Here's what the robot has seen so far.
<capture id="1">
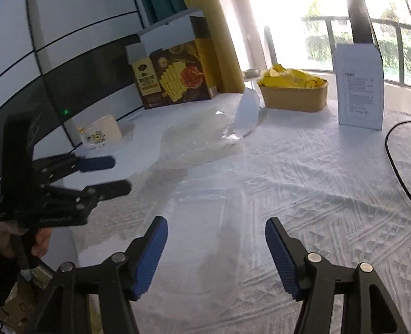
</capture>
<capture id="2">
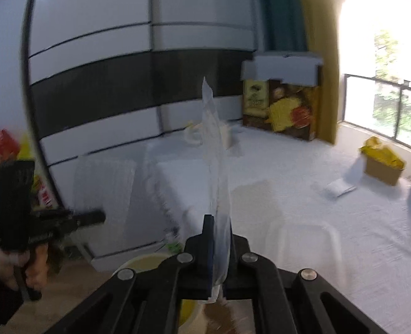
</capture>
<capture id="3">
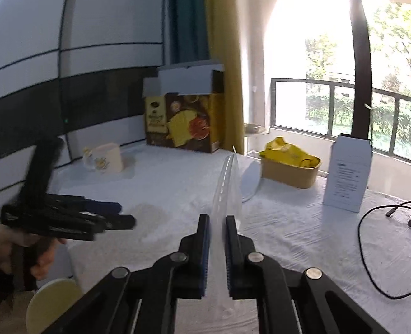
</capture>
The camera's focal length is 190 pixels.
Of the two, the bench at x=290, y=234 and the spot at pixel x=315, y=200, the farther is the spot at pixel x=315, y=200.
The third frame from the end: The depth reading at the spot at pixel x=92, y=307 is 13.7 cm.
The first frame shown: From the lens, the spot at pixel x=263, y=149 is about 28.9 cm away.
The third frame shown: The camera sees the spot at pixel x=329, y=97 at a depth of 169.6 cm.
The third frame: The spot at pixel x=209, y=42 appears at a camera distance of 65.3 cm.
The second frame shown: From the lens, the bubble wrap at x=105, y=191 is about 22.3 cm away.
